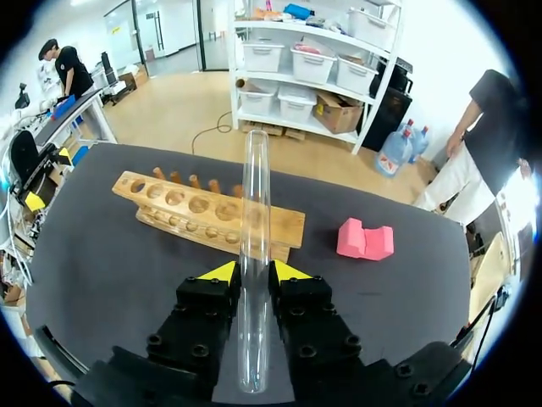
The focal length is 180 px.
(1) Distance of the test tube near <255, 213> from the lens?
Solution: 0.122m.
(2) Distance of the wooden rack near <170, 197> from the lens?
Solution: 0.180m.
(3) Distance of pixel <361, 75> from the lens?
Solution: 0.851m.
